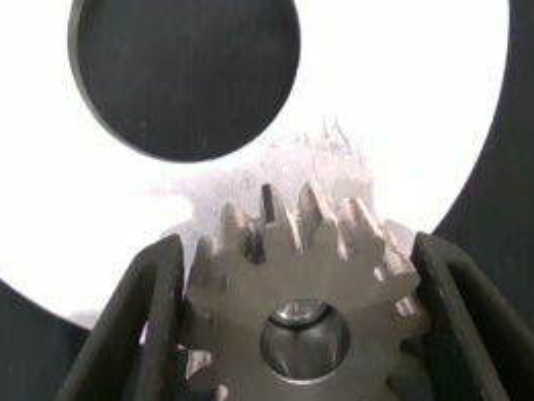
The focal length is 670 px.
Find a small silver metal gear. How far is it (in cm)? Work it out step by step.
Pixel: (299, 295)
Edge pixels: (189, 305), (426, 324)
Span in the image = sqrt((426 - 189)^2 + (324 - 305)^2) = 238 px
Actual span ≈ 3.8 cm
Depth = focal length * actual span / span in the image = 670 * 3.8 / 238 = 10.7 cm
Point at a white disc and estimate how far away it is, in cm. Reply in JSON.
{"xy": [54, 201], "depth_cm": 15.4}
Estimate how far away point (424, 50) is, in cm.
14.0
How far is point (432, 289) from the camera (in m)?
0.103
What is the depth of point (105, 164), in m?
0.151
